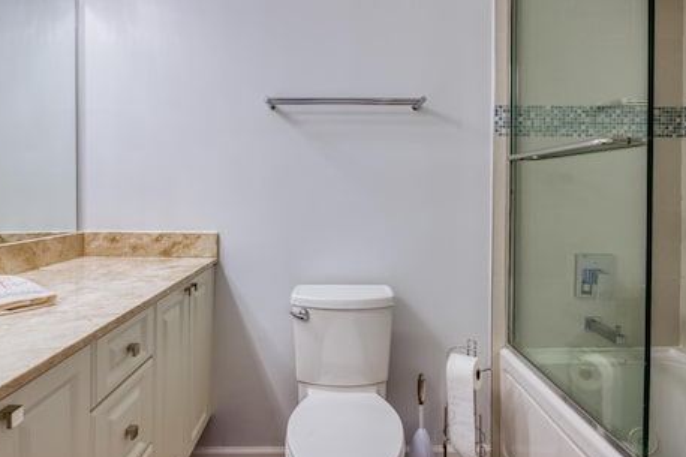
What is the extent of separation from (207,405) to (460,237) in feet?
4.05

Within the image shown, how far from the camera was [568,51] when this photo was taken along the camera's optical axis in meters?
1.44

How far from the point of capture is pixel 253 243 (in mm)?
1772

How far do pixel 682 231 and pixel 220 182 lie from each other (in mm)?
1876

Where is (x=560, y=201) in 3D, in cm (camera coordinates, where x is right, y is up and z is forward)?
(77, 10, 150)

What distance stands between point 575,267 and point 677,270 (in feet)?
2.05

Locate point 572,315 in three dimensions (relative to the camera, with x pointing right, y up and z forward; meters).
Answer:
(0.78, -0.29, 1.46)

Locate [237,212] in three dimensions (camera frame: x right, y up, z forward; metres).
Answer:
(-0.44, 0.08, 1.76)

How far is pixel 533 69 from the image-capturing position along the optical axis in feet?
5.27

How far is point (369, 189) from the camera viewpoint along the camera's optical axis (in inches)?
69.2

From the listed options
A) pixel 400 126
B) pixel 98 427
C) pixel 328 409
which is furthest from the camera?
pixel 400 126

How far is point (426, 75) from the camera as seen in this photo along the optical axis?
172 centimetres

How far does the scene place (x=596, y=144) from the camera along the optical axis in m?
1.25

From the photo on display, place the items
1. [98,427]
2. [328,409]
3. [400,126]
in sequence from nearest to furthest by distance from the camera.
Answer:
[98,427] → [328,409] → [400,126]

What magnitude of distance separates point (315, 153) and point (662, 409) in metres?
1.48

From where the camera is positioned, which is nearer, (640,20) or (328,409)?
(640,20)

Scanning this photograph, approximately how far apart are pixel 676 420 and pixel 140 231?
207 centimetres

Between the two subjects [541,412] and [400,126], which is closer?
[541,412]

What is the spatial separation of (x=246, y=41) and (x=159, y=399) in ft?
4.45

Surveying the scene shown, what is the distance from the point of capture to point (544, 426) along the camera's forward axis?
1451mm

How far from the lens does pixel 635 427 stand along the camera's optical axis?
1.12m

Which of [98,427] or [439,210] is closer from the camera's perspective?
[98,427]

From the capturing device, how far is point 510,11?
1692mm
